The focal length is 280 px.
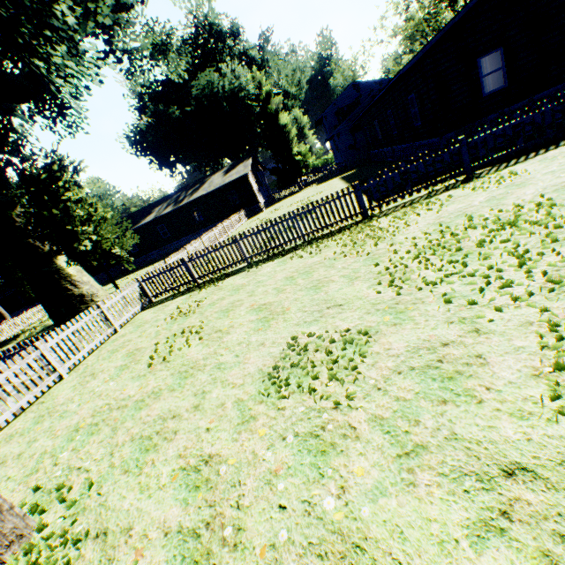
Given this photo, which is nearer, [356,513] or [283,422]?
[356,513]

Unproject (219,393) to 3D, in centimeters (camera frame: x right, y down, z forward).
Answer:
(-99, 174, 445)

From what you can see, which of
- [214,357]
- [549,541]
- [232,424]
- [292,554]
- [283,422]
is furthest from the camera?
[214,357]

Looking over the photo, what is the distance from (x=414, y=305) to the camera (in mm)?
4352

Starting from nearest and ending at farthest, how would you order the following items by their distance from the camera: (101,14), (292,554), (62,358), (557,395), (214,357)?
(292,554) < (557,395) < (214,357) < (62,358) < (101,14)

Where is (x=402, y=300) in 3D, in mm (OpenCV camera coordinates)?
(1957, 296, 4621)

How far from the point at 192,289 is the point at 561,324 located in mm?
11093

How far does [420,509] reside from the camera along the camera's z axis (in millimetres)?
2082

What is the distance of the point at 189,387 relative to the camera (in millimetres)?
4988

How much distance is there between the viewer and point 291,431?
10.5 feet

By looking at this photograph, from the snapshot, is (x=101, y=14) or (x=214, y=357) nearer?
(x=214, y=357)

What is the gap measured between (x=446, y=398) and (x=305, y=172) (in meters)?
39.0

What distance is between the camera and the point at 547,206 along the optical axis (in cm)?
540

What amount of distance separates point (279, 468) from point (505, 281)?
3.81m

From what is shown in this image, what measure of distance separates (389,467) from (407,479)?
0.17 metres

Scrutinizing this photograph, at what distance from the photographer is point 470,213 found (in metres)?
6.68

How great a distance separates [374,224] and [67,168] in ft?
43.8

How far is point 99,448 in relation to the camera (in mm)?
4480

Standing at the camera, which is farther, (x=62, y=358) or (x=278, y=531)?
(x=62, y=358)

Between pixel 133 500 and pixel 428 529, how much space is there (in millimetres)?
3138

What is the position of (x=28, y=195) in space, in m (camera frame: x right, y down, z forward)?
(-10.00, -3.43, 11.13)

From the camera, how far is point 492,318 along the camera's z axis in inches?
136

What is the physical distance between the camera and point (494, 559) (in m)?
1.72
